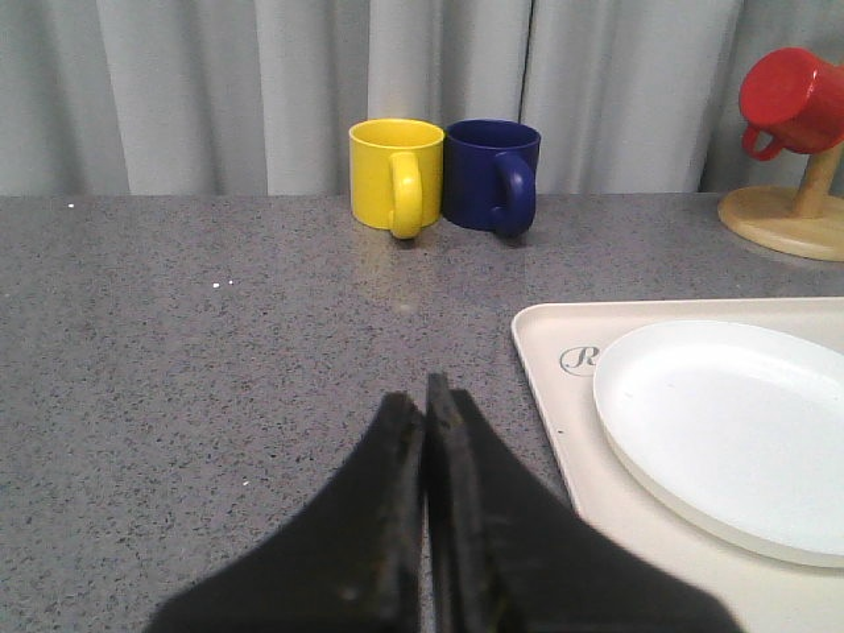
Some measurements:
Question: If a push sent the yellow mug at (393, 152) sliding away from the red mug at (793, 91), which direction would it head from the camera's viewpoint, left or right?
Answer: Left

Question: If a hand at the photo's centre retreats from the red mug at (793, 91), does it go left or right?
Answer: Left

